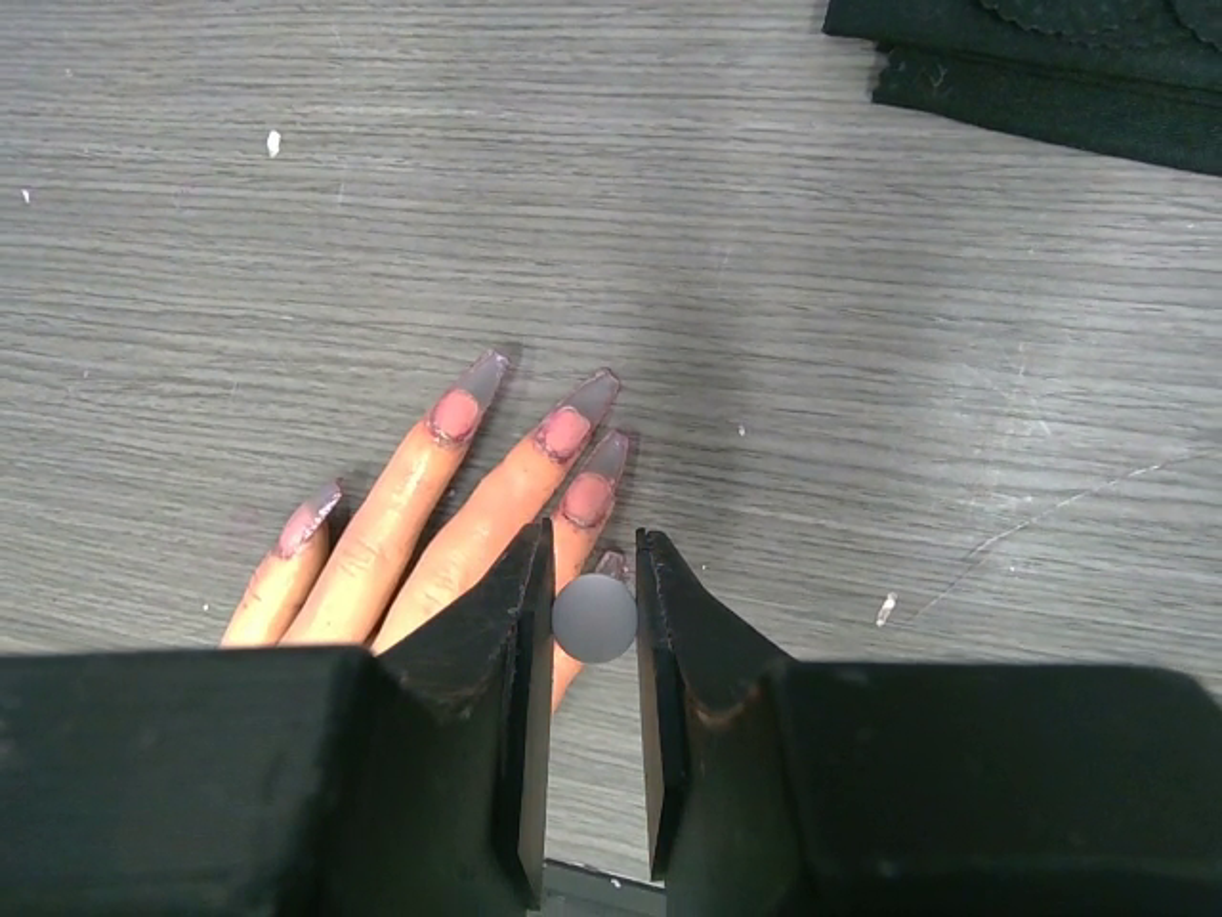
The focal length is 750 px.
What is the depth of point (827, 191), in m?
0.156
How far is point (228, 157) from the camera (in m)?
0.186
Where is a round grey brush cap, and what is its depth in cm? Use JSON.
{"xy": [594, 619], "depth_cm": 11.6}
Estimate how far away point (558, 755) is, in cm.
20.6
